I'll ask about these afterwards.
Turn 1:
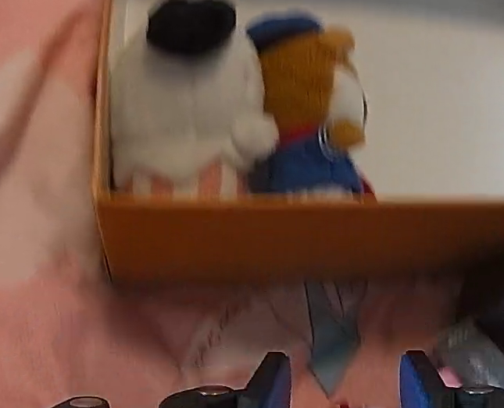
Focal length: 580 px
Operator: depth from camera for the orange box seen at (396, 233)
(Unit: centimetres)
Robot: 20.4cm
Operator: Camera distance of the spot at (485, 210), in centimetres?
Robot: 18.7cm
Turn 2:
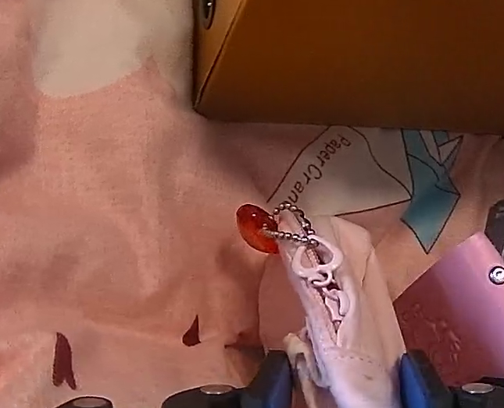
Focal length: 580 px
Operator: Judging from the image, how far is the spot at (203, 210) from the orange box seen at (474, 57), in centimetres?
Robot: 10.3cm
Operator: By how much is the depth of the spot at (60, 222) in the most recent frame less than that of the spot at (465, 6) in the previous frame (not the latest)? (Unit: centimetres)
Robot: 21.2cm
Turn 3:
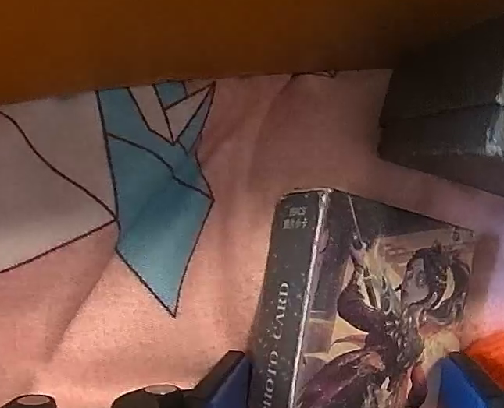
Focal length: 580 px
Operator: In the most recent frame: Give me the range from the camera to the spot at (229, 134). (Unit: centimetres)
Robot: 14.1cm
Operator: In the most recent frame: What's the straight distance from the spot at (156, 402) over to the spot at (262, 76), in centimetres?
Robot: 8.5cm
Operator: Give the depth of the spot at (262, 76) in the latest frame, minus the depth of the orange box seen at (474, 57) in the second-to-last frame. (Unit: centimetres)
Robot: -3.3cm
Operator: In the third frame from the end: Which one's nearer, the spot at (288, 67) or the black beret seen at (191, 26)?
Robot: The black beret seen at (191, 26)
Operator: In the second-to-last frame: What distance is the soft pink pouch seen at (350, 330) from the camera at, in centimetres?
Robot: 13.2cm
